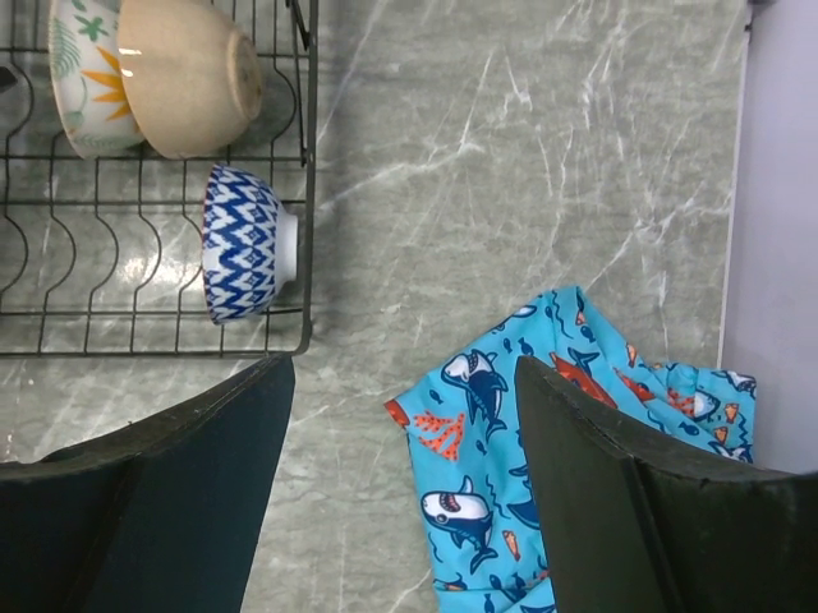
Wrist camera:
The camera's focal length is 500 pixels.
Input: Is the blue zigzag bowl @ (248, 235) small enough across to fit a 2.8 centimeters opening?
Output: No
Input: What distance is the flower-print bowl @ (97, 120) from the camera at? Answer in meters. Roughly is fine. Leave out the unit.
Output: 0.34
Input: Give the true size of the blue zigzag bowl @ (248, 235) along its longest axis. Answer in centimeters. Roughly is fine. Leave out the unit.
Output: 10
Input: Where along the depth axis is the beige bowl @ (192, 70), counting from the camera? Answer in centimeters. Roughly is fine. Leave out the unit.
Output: 33
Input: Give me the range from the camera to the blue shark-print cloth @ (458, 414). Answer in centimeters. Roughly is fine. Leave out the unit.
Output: 39
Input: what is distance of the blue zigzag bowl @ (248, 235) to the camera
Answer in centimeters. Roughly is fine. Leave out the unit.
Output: 32
